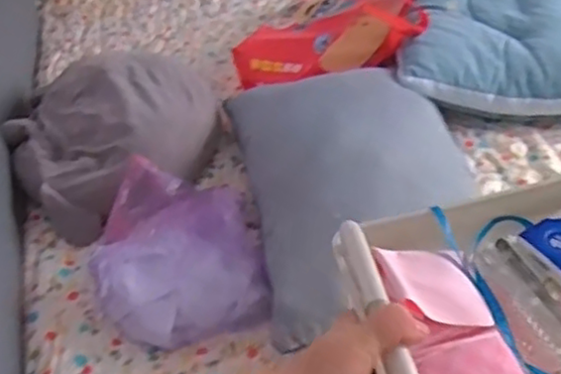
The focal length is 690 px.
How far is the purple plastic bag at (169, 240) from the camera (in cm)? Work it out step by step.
Opposite edges: (142, 156), (142, 343)
Physical span ~ 29.1 cm
Apparent span = 343 - 156 = 187 px
Depth = focal length * physical span / apparent span = 690 * 29.1 / 187 = 107.4 cm
